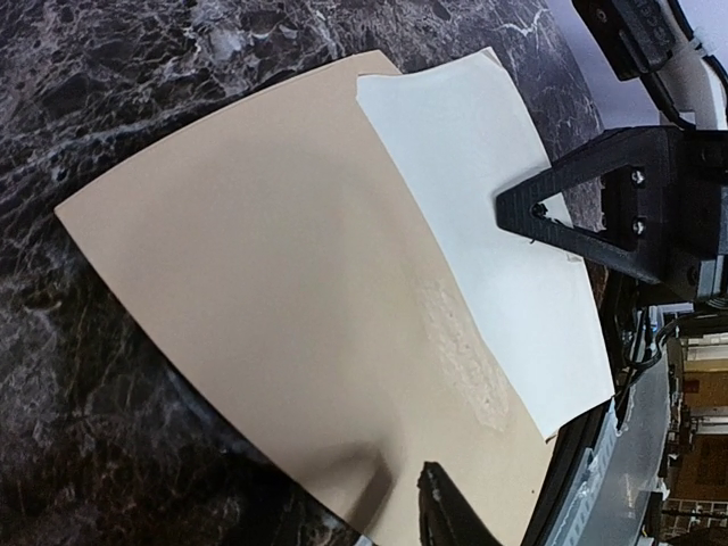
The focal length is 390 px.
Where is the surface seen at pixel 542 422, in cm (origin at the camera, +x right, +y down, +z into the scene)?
(9.7, 7.6, 17.5)

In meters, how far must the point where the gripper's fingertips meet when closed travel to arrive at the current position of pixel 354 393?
0.026

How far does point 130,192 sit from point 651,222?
179mm

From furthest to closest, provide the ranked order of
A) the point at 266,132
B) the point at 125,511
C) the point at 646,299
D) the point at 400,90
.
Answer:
the point at 646,299
the point at 400,90
the point at 266,132
the point at 125,511

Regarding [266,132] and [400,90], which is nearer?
[266,132]

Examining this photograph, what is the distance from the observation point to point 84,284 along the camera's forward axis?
70 mm

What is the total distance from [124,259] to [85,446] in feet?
0.138

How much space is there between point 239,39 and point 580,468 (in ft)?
1.012

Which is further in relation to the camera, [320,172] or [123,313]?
[320,172]

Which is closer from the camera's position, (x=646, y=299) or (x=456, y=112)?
(x=456, y=112)

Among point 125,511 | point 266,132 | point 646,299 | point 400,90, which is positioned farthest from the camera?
point 646,299

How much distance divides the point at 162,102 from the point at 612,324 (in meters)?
0.337

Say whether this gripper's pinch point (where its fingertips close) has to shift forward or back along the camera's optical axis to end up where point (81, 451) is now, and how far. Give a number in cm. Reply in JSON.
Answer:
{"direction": "back", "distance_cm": 2.8}

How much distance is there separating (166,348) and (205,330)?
0.39 inches

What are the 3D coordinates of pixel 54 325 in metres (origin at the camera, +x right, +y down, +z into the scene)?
(-0.063, 0.011, 0.064)

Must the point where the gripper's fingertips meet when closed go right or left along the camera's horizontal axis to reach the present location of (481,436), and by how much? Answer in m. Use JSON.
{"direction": "right", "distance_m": 0.049}

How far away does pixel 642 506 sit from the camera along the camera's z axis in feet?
1.380

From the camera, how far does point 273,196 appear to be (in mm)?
98

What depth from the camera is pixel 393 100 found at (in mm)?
131

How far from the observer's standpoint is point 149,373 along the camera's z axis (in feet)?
0.252

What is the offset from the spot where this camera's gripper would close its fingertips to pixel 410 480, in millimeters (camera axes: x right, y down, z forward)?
(16, 15, 25)

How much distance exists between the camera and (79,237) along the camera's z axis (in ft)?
0.225

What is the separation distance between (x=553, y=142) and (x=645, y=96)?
0.290 m

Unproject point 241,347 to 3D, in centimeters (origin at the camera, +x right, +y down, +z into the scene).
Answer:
(-2.7, 1.7, 8.9)

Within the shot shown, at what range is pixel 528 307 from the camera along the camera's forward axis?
0.526 feet

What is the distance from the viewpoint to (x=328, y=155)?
111 millimetres

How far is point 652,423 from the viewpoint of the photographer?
0.430 meters
